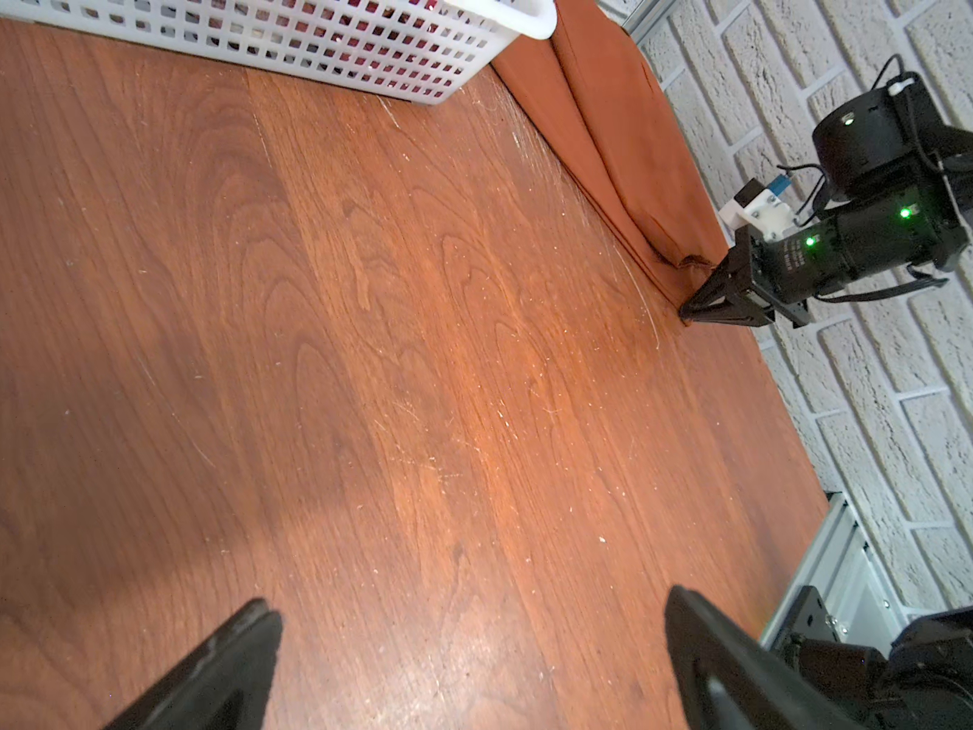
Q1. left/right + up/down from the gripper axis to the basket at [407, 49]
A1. Move the gripper 4.6 centimetres left and 14.5 centimetres up.

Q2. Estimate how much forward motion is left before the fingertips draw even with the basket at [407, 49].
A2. Roughly 26.7 centimetres ahead of the tips.

